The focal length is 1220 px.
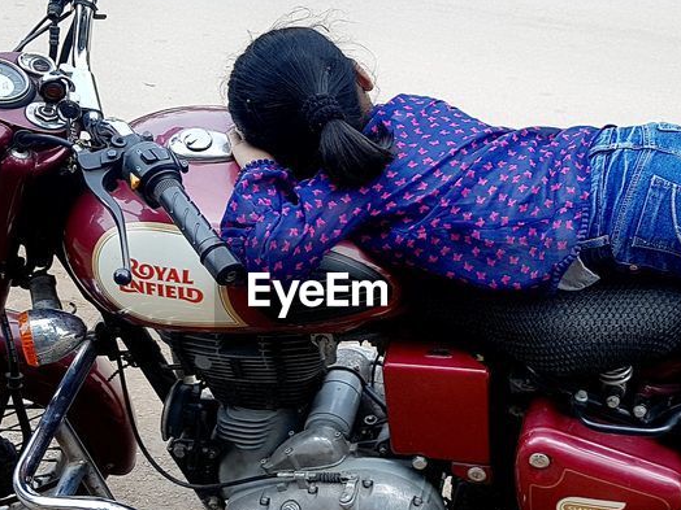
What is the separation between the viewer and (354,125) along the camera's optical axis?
2.16 m

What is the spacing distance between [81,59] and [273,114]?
458 mm

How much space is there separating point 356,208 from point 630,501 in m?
0.74

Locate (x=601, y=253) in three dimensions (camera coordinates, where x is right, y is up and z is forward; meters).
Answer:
(0.46, 0.00, 2.14)

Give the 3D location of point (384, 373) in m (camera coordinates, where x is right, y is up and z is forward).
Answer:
(0.08, -0.22, 2.24)

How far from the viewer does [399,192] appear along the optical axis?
7.02ft

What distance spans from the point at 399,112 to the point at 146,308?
1.97 feet

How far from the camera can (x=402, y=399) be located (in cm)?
225

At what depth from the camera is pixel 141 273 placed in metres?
2.16

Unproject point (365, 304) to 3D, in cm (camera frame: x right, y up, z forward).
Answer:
(5, -9, 217)

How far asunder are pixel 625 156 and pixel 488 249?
0.32m

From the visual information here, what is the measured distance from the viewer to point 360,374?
2450 mm

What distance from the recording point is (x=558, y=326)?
2151 mm

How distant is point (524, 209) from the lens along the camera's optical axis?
84.4 inches

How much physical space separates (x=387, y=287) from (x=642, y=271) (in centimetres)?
46

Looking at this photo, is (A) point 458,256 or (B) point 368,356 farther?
(B) point 368,356

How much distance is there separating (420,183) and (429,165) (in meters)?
0.04

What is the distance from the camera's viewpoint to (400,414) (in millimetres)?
2270

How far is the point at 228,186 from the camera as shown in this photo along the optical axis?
224cm
